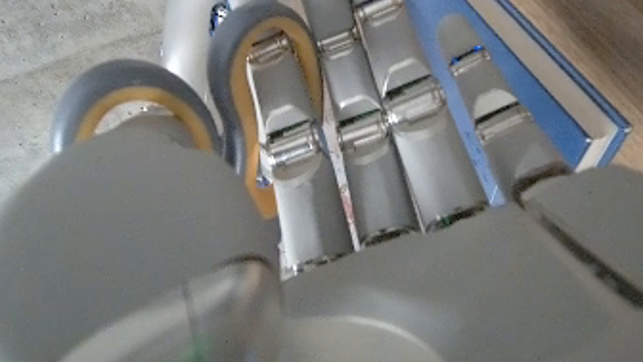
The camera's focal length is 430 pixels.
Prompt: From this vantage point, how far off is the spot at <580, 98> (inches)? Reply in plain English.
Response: The z-distance from the camera to the spot at <580, 98> is 7.4 in.

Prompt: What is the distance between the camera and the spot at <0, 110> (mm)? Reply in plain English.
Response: Relative to the camera, the spot at <0, 110> sits at a depth of 967 mm.

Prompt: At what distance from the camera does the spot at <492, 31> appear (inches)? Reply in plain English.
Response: The range from the camera to the spot at <492, 31> is 8.5 in.

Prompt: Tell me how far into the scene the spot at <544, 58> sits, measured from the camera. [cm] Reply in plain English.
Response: In camera coordinates, the spot at <544, 58> has a depth of 20.4 cm.

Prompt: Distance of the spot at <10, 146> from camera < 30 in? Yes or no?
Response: No

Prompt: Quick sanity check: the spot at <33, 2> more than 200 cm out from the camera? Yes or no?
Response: No

